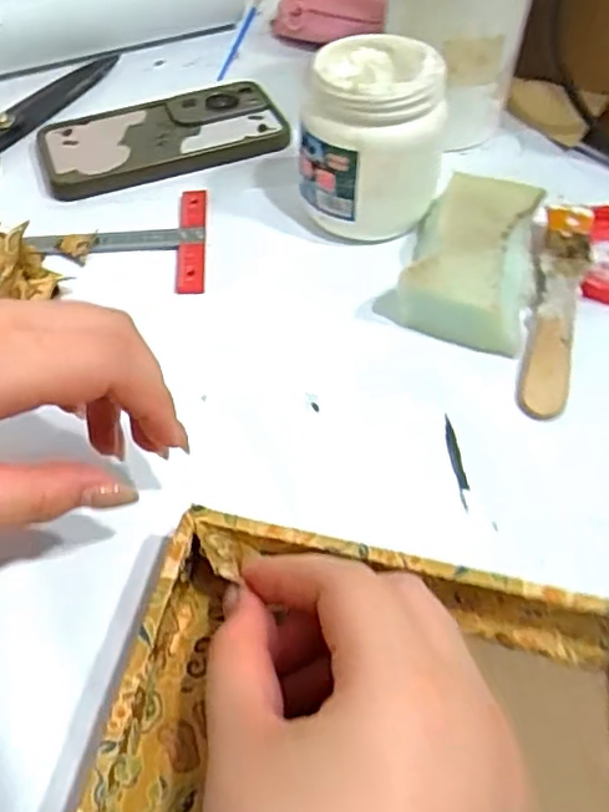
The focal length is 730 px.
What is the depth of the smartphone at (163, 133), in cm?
49.4
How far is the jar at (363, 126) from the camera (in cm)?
40.2
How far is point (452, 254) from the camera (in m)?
0.363
